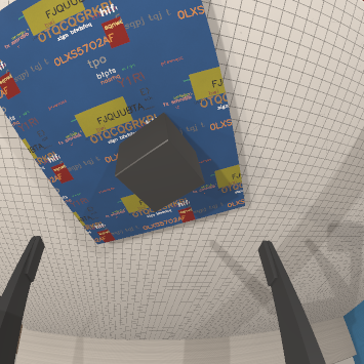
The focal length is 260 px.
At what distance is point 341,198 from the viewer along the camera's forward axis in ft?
0.954

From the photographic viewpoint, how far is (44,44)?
0.470 ft

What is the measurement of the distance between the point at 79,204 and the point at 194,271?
191mm

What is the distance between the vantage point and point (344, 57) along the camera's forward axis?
0.596 ft

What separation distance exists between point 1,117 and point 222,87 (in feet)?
0.593

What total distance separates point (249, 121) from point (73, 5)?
0.534 ft

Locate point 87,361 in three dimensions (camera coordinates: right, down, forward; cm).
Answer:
(-20.0, 38.7, 44.5)

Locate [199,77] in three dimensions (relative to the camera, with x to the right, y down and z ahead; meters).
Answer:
(0.013, -0.074, 0.175)

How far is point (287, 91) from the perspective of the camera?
0.201 metres

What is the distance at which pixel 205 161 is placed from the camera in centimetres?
22.0

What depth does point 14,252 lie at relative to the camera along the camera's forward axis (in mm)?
287

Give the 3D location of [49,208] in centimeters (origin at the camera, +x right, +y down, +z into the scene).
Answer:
(-13.8, 2.6, 24.8)

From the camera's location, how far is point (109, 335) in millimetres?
488

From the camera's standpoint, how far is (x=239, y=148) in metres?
0.231

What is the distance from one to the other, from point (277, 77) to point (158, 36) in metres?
0.100

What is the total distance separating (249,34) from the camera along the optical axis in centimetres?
17.0

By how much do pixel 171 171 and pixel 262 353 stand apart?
59.8cm
